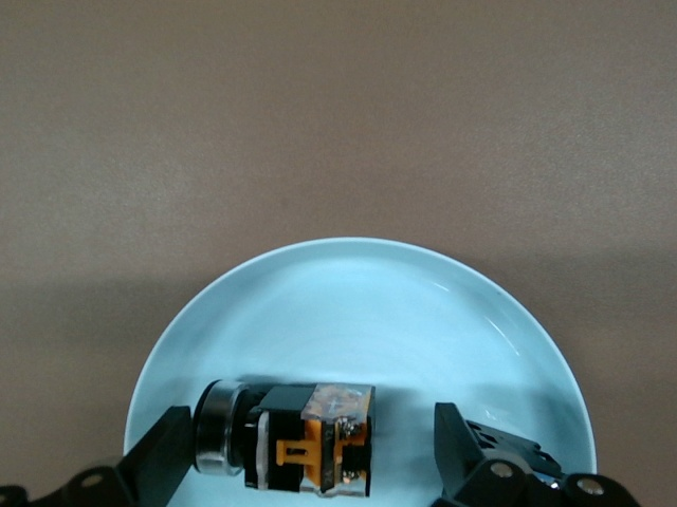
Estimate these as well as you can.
### How much distance separates the camera from pixel column 316, row 98, in inches? Return JSON.
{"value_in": 7.0}

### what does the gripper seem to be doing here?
picking up or placing a part

### I need the actual distance from the orange switch at pixel column 307, row 440 to the light blue plate at pixel column 360, row 306, not the on-screen one. (Unit: inches) Return JSON.
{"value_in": 2.2}

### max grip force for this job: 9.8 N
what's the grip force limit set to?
9.8 N

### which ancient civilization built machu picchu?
the inca

### Let me check the distance from pixel column 392, row 289 to pixel column 524, row 482. (Unit: inches) Return JSON.
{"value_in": 3.4}

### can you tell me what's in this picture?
a robot gripper's two black fingers are over a pale blue plate, with a black, silver and orange electrical-looking part between them, on a brown surface.

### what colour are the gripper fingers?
they're black.

